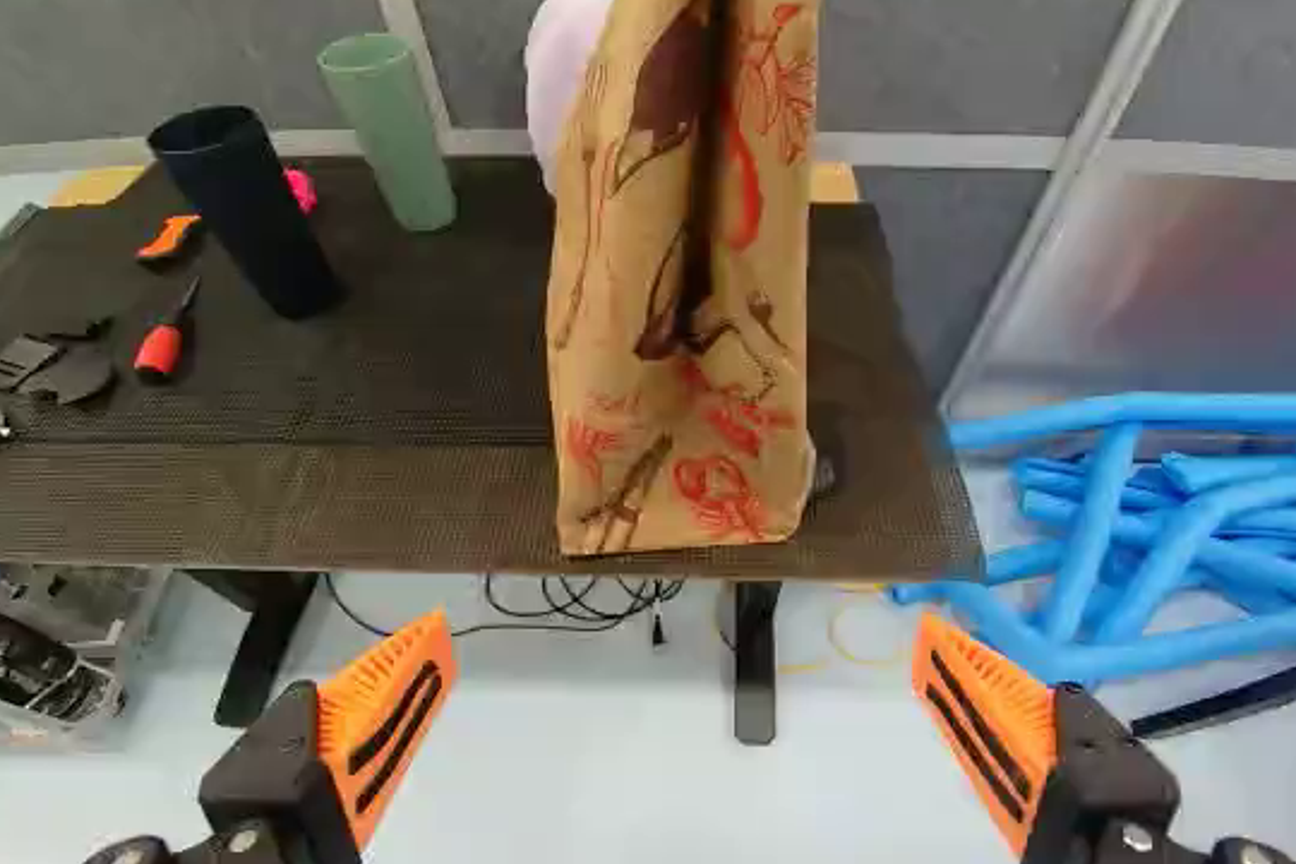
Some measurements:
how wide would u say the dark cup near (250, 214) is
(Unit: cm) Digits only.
8.0
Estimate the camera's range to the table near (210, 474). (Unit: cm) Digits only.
47.0
